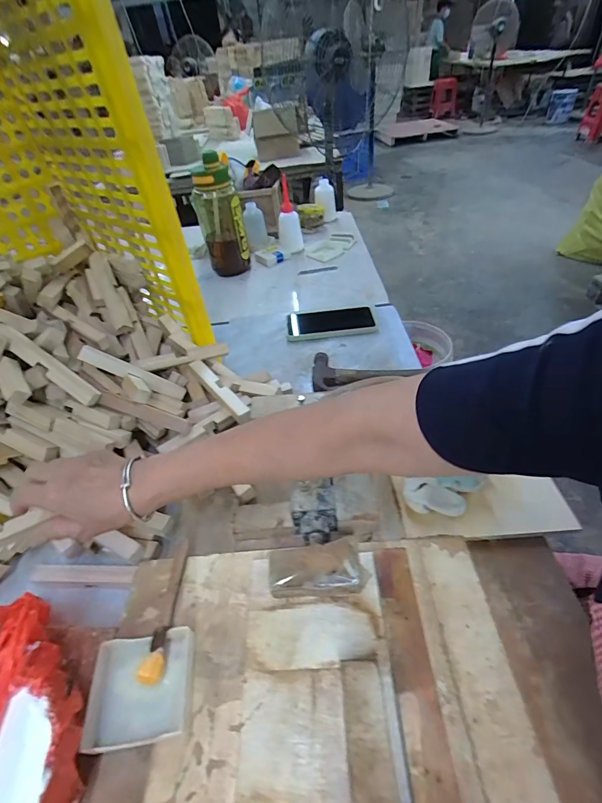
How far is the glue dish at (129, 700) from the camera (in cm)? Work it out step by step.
Opposite edges: (137, 637), (136, 747)
True span across the view ≈ 8.8 cm
Span in the image = √((137 − 136)² + (747 − 637)²) = 110 px
Focal length ≈ 380 px
Distance from the camera = focal length × true span ÷ span in the image = 380 × 8.8 ÷ 110 = 30.4 cm
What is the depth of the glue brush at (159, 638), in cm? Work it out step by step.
Opposite edges: (187, 545), (142, 684)
True span across the view ≈ 13.3 cm
Span in the image = √((187 − 142)² + (684 − 545)²) = 146 px
Distance from the camera = focal length × true span ÷ span in the image = 380 × 13.3 ÷ 146 = 34.6 cm
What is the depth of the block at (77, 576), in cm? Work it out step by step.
Opposite edges: (31, 576), (135, 575)
True span across the view ≈ 11.3 cm
Span in the image = √((135 − 31)² + (576 − 575)²) = 104 px
Distance from the camera = focal length × true span ÷ span in the image = 380 × 11.3 ÷ 104 = 41.3 cm
